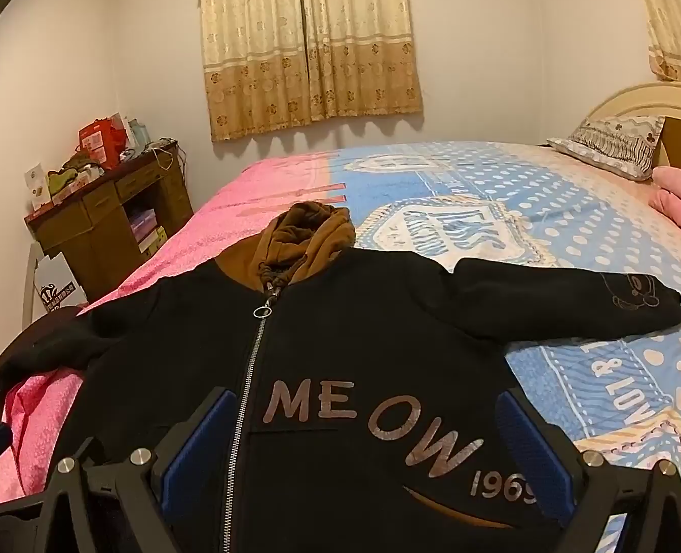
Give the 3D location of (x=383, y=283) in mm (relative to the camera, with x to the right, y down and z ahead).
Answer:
(52, 9, 380)

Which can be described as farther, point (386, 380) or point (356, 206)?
point (356, 206)

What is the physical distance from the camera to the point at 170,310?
14.92 inches

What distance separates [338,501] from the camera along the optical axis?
17.7 centimetres

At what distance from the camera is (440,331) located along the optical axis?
11.61 inches

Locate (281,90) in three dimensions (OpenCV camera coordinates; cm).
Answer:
(-41.0, -124.2, 180.7)

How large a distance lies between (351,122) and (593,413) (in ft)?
7.10

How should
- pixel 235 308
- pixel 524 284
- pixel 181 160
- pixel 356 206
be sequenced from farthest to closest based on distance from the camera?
pixel 181 160, pixel 356 206, pixel 235 308, pixel 524 284

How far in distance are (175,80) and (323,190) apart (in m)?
1.96

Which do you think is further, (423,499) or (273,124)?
(273,124)

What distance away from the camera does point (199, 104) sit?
1.88m

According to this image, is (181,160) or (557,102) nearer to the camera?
(557,102)

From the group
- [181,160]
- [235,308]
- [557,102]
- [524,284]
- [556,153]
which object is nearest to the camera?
[524,284]

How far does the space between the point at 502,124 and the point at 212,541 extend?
2541 mm

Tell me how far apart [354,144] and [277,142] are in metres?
0.54

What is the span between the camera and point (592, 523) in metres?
0.03

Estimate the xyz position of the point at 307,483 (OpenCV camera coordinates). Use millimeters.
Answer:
(-27, 149, 191)

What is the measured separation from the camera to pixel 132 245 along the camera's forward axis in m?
1.50

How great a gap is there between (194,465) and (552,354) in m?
0.32

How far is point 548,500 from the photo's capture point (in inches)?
2.10

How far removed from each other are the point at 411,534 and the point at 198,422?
0.16m

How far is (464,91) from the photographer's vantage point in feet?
5.96

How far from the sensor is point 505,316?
28.7 centimetres
